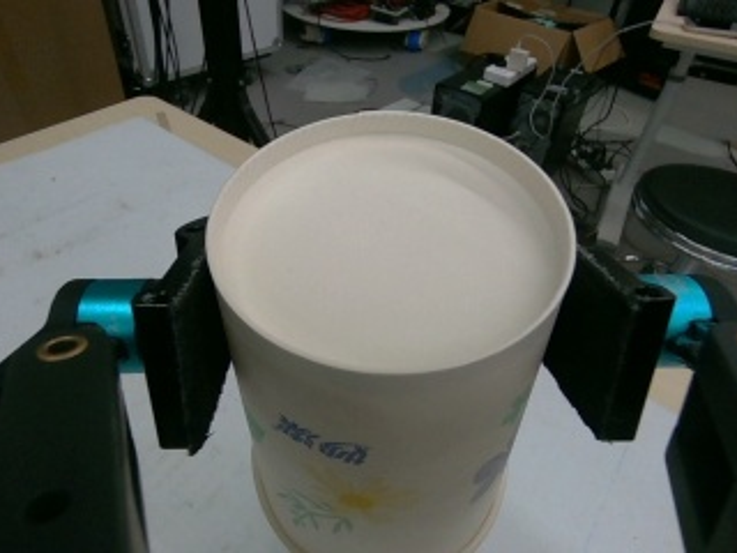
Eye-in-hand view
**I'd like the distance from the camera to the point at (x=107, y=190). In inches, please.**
20.8 inches

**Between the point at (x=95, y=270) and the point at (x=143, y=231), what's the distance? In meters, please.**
0.065 meters

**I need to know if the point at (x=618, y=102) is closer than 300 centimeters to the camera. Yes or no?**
yes

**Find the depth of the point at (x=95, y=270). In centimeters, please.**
43.5 centimeters

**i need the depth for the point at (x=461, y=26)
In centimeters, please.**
306.6 centimeters

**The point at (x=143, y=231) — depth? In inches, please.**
18.9 inches

